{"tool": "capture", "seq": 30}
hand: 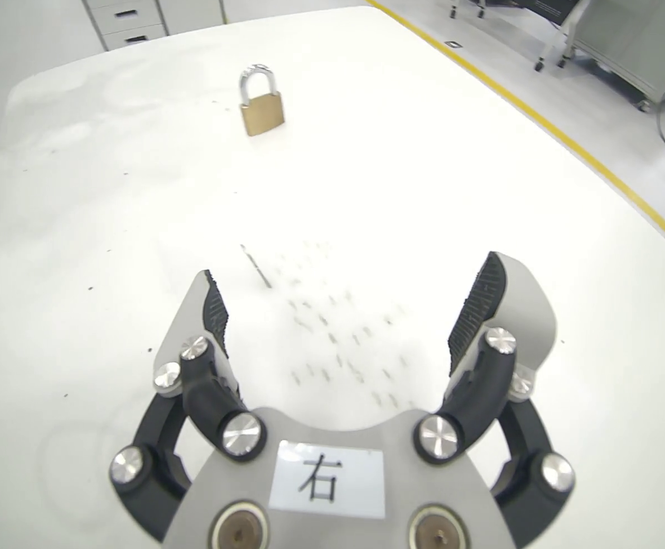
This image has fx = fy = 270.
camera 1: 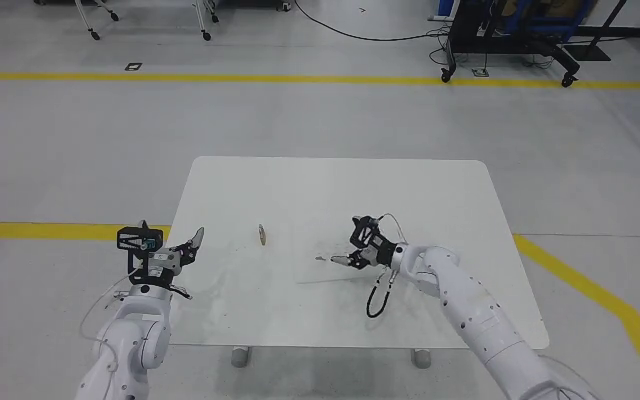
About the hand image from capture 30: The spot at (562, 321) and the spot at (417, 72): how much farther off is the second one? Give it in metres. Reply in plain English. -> The offset in depth of the spot at (417, 72) relative to the spot at (562, 321) is 0.148 m.
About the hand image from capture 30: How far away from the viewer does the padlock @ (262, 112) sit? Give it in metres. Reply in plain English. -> Relative to the camera, the padlock @ (262, 112) sits at a depth of 0.259 m.
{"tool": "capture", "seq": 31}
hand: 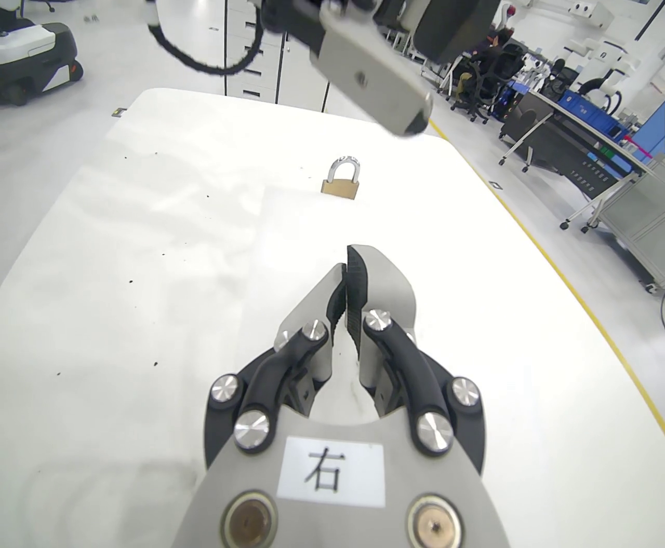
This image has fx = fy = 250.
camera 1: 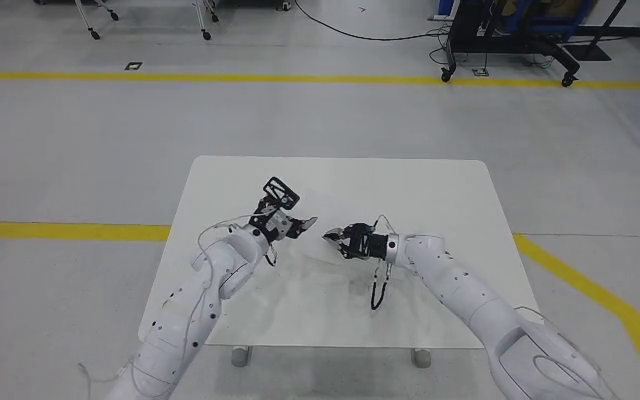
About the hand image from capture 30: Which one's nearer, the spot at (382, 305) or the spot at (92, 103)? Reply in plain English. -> Between the spot at (382, 305) and the spot at (92, 103), the one that comes first in depth is the spot at (382, 305).
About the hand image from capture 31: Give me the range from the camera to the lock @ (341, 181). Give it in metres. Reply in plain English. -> The distance between the lens and the lock @ (341, 181) is 0.293 m.
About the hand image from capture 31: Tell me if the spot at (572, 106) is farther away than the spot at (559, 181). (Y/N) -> N
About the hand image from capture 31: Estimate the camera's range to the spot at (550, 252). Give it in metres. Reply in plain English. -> By my estimate, the spot at (550, 252) is 1.742 m from the camera.
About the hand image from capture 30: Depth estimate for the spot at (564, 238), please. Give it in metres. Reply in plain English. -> The estimated depth of the spot at (564, 238) from the camera is 0.230 m.
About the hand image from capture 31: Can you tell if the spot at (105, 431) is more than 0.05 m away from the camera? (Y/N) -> Y
